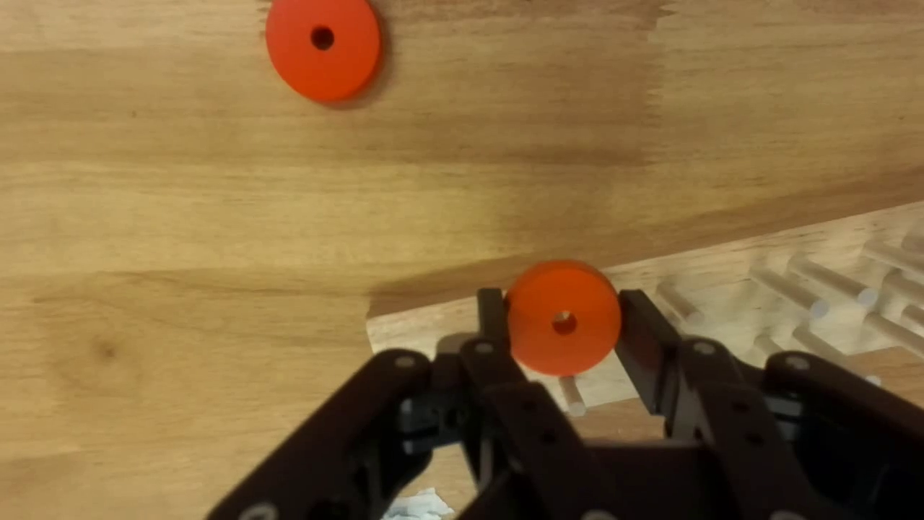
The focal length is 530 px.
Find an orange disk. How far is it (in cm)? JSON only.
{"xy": [563, 302], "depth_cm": 15.7}
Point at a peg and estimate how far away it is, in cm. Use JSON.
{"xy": [768, 279], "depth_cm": 18.1}
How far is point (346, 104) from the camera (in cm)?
17.9
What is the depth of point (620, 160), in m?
0.19
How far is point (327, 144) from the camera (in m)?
0.18
